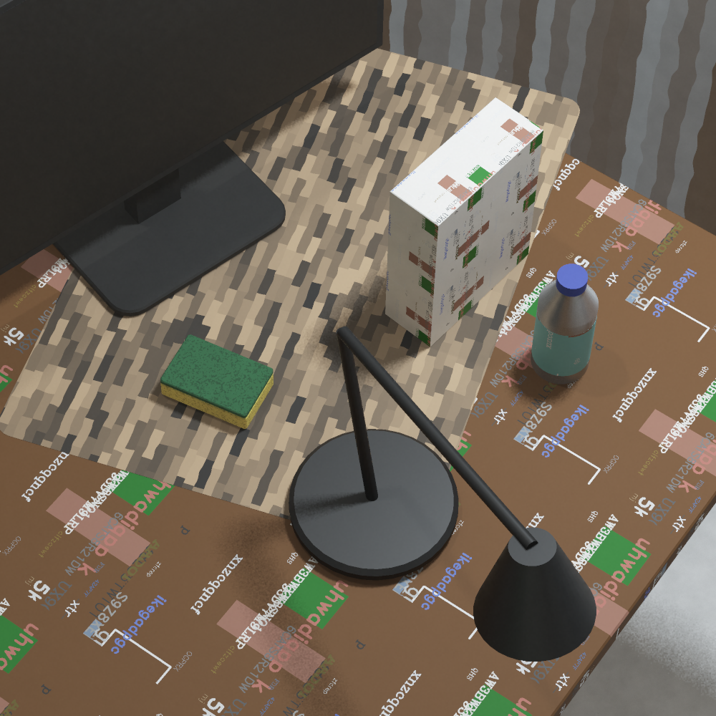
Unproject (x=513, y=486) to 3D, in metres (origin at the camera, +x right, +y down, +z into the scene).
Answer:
(0.153, 0.126, 2.287)

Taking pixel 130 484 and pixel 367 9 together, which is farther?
pixel 367 9

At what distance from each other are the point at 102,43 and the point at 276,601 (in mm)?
549

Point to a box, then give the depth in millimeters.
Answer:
(462, 220), 2244 millimeters

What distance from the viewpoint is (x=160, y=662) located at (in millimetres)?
2178

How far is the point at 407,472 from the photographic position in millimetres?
2274

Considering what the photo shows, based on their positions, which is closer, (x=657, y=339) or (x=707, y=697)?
(x=657, y=339)

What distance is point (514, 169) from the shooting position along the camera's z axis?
2.272 meters

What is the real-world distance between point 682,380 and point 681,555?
0.766 meters

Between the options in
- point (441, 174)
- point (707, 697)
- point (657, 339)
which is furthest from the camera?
point (707, 697)

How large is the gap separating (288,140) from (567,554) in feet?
1.892

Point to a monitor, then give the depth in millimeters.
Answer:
(152, 129), 2325 millimeters

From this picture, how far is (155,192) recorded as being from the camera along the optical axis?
2427 mm

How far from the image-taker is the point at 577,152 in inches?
119.72

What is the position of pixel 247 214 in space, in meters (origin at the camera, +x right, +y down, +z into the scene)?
(-0.116, -0.151, 2.455)

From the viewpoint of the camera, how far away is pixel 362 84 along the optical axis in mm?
2568

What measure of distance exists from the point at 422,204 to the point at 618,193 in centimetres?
34.8

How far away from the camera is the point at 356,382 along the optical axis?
2.148m

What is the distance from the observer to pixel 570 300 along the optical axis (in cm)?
225.7
